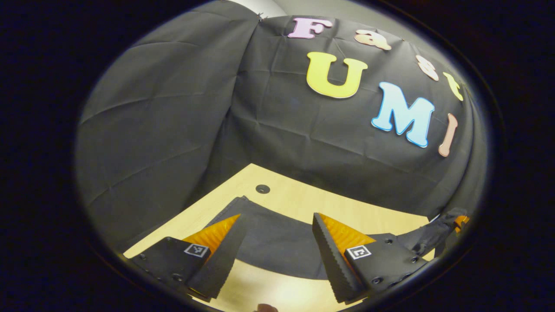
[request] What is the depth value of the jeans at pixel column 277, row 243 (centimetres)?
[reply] 30.7 centimeters
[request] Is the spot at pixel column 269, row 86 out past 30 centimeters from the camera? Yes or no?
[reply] yes
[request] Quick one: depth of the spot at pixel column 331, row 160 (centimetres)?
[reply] 59.9 centimeters
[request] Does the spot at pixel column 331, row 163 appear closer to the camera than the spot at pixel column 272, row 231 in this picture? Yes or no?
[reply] no
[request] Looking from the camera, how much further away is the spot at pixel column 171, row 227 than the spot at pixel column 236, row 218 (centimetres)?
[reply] 13.9 centimeters
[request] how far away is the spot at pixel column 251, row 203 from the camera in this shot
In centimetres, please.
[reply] 43.0 centimeters
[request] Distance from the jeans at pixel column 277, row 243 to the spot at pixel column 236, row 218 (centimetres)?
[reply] 26.5 centimeters
